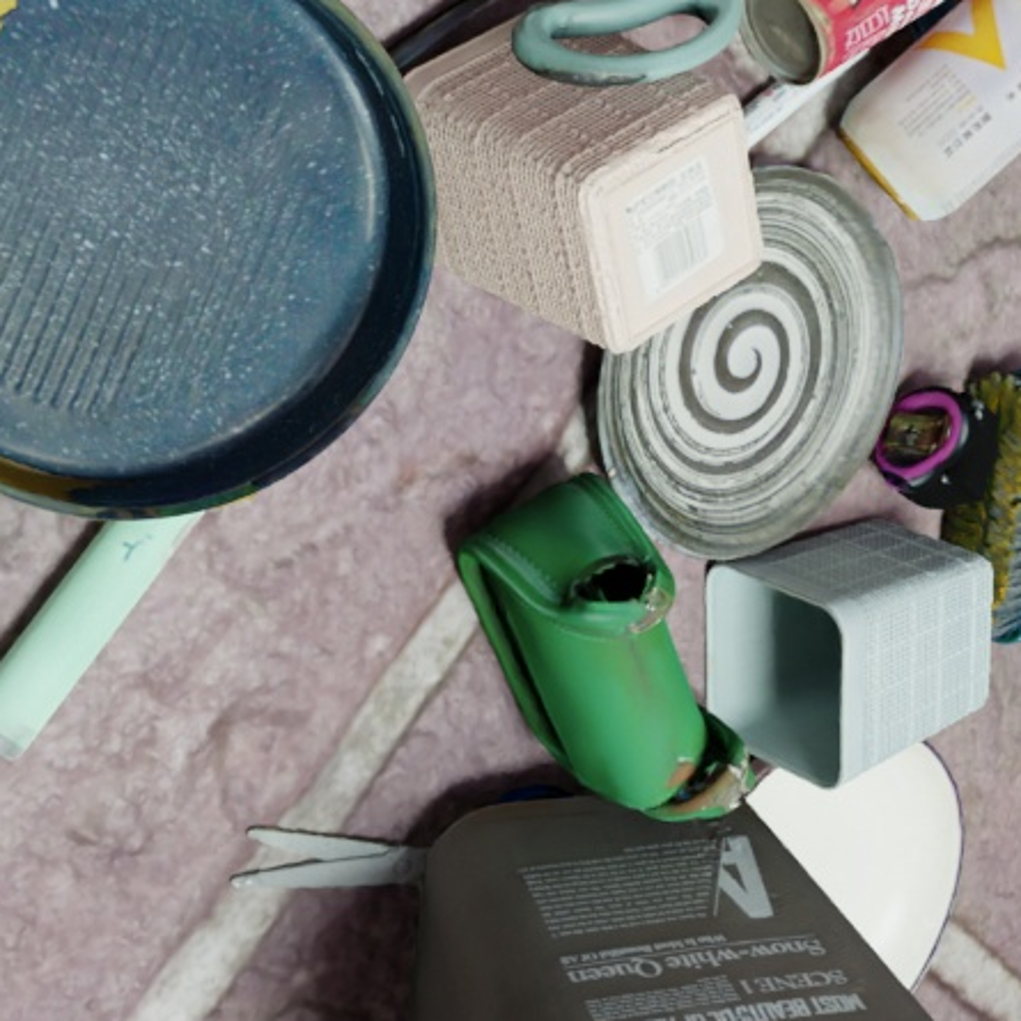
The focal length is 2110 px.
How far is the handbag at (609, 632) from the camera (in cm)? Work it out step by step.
Edges: (541, 489), (688, 820)
Actual span ~ 14.8 cm
Span in pixels = sqrt((688 - 541)**2 + (820 - 489)**2) = 362 px
Depth = focal length * actual span / span in pixels = 2110 * 14.8 / 362 = 86.3 cm
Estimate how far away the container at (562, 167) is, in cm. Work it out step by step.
Edges: (434, 185), (754, 185)
Actual span ~ 12.0 cm
Span in pixels = 754 - 434 = 320 px
Depth = focal length * actual span / span in pixels = 2110 * 12.0 / 320 = 79.1 cm
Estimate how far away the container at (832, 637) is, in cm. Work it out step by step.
Edges: (705, 648), (992, 648)
Actual span ~ 13.3 cm
Span in pixels = 992 - 705 = 287 px
Depth = focal length * actual span / span in pixels = 2110 * 13.3 / 287 = 97.8 cm
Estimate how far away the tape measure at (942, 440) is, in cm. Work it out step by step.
Edges: (871, 451), (998, 451)
Actual span ~ 6.1 cm
Span in pixels = 998 - 871 = 127 px
Depth = focal length * actual span / span in pixels = 2110 * 6.1 / 127 = 101.3 cm
